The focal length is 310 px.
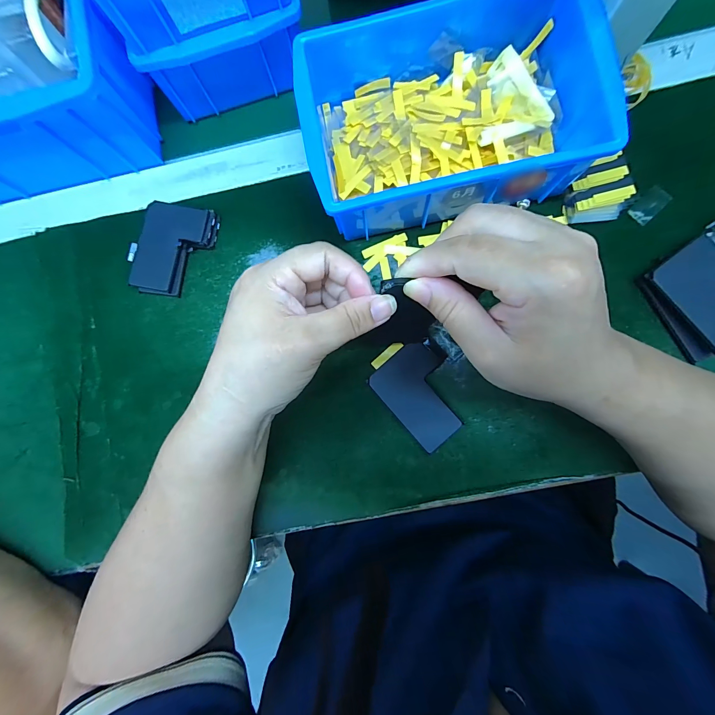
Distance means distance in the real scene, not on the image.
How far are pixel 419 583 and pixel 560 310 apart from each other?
21.2 centimetres

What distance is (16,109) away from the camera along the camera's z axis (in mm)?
214

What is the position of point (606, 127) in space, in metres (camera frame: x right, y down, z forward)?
(0.160, -0.147, 0.202)

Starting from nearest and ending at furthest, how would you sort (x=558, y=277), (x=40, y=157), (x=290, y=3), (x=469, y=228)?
(x=558, y=277) → (x=469, y=228) → (x=290, y=3) → (x=40, y=157)

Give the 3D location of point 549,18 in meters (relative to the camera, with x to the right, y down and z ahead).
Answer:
(0.140, -0.247, 0.229)

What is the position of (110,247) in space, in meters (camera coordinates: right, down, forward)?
(-0.218, -0.097, 0.278)

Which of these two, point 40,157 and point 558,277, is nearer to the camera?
point 558,277

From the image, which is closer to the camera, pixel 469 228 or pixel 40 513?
pixel 469 228

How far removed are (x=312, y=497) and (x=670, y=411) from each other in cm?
22.8

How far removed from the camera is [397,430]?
252mm

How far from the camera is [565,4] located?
214mm

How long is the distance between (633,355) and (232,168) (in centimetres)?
32.7

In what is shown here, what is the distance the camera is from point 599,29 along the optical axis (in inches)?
7.84

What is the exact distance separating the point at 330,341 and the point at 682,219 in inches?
11.82

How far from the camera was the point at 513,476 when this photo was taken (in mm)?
242

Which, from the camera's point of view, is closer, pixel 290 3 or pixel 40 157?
pixel 290 3

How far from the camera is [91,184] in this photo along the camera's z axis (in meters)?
0.29

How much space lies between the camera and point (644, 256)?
0.25 metres

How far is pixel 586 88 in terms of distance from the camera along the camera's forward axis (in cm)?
21.2

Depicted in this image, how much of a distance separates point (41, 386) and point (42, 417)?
27 millimetres

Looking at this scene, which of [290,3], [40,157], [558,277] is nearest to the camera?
[558,277]

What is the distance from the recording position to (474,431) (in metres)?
0.25

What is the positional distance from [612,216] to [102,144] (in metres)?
0.42
